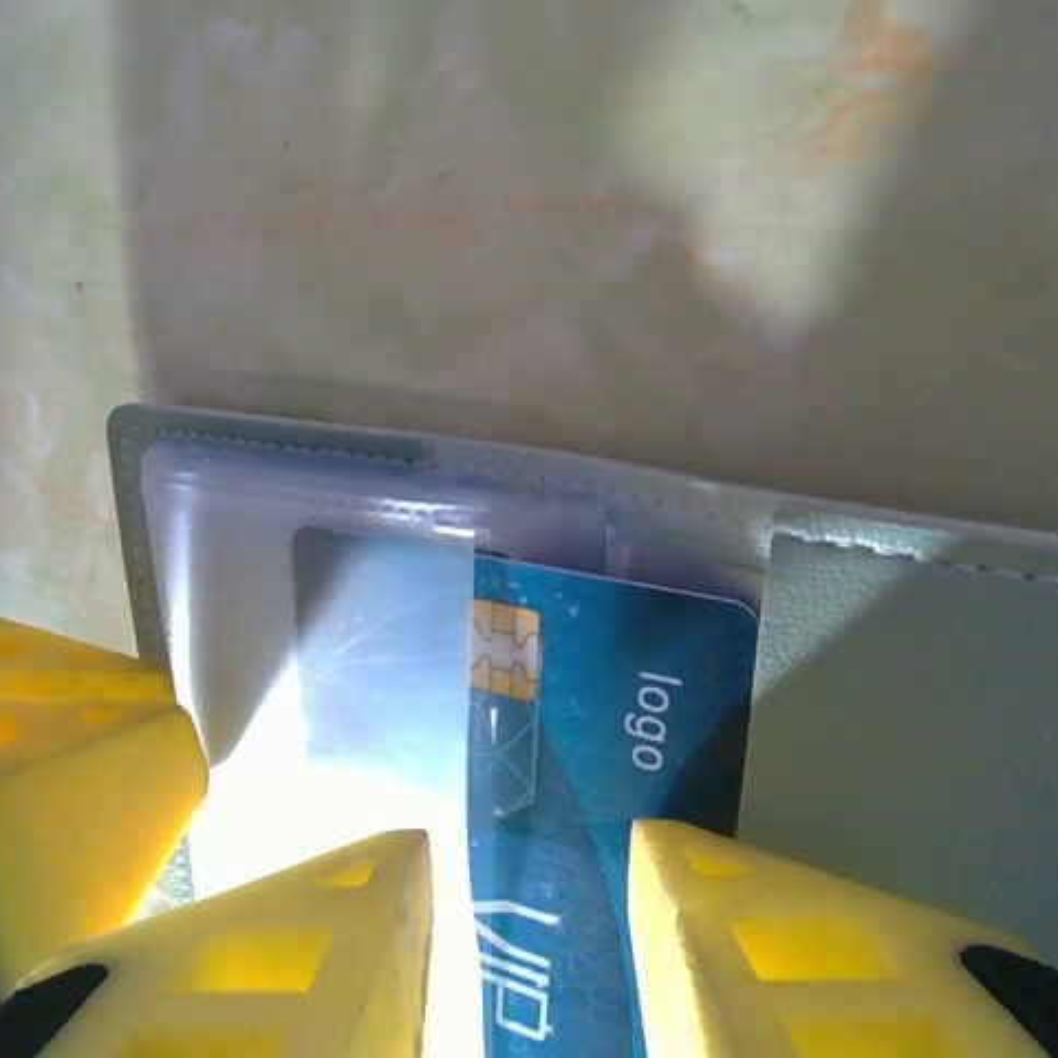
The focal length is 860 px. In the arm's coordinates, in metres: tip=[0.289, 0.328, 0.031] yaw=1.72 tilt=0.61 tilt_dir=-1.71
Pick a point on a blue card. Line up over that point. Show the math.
Blue card: pixel (620, 706)
Where the gripper would land: (559, 838)
Offset right in the image ≈ 0.007 m
Offset up in the image ≈ 0.019 m
Image right, in the arm's axes = (cos(yaw), sin(yaw)) = (cos(1.72), sin(1.72)) = (-0.149, 0.989)
Image up, in the arm's axes = (-sin(yaw), cos(yaw)) = (-0.989, -0.149)
Move = offset right × image right + offset up × image up = 0.007 × (-0.149, 0.989) + 0.019 × (-0.989, -0.149) = (-0.020, 0.004) m
Goal = tip + move = (0.289, 0.328) + (-0.020, 0.004) = (0.269, 0.332) m
Distance to move = √((-0.020)² + 0.004²) = 0.02040 m
Lined up to begin with (within 0.02 m)? 0.02040 ≥ 0.02, so no
